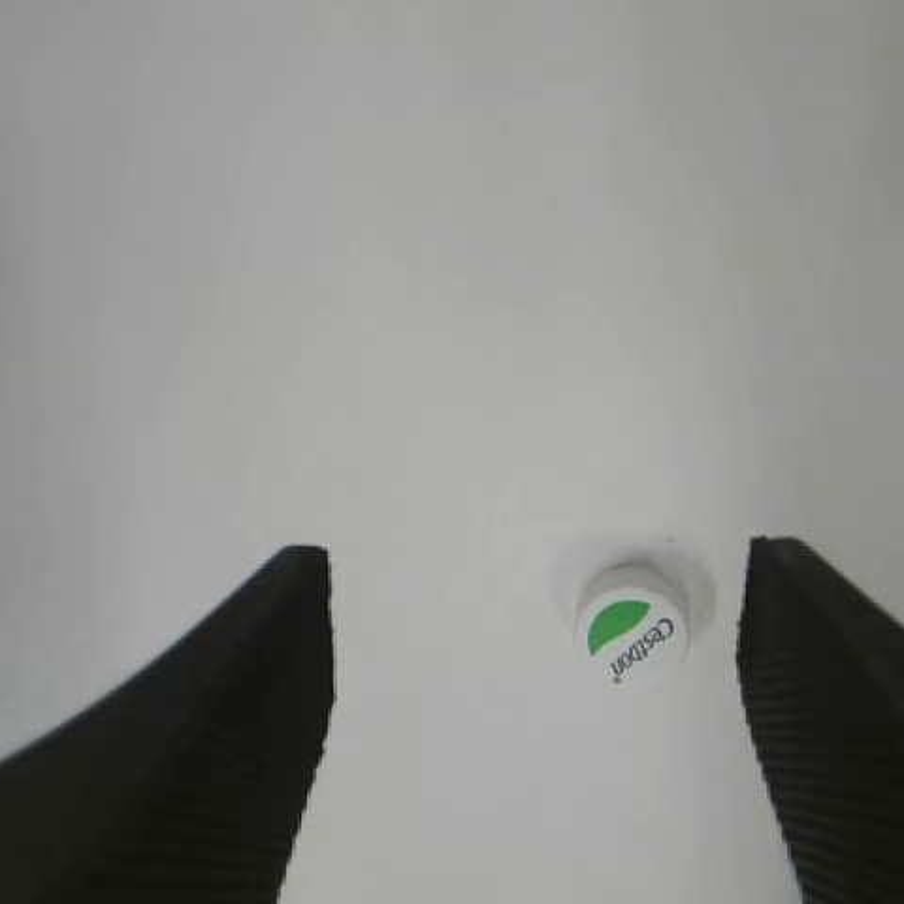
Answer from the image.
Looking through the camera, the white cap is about 25.5 centimetres away.
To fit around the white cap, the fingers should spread 3.0 centimetres.
